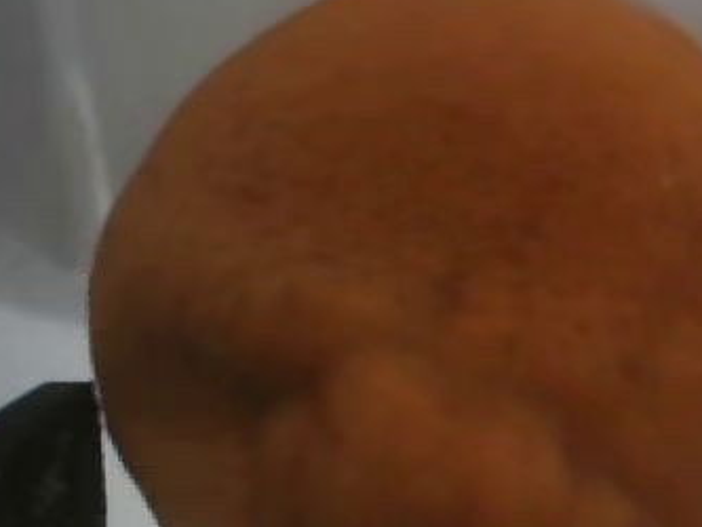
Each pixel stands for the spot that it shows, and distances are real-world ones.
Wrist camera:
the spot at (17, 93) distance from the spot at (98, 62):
1.2 centimeters
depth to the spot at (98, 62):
13.9 centimeters
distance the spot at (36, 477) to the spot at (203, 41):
5.5 centimeters
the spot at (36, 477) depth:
11.0 centimeters
